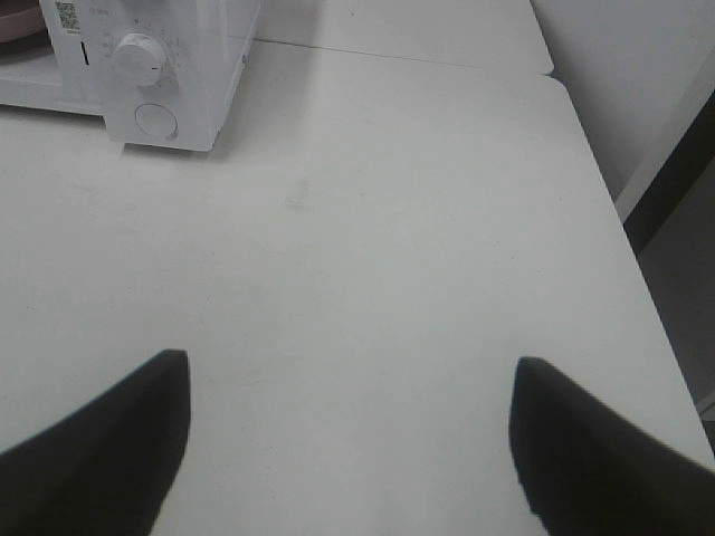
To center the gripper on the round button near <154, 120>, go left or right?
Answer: left
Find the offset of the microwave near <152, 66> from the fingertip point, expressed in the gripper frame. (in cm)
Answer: 15.0 cm left, 4.8 cm up, 35.4 cm forward
